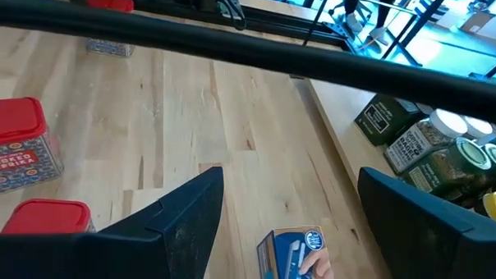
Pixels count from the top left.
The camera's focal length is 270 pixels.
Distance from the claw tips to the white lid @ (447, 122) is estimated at 12 inches.
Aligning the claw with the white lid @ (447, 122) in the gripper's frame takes 8 inches right and 2 inches down.
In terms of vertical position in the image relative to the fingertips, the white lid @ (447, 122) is further up.
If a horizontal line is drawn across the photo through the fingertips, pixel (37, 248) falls below it.
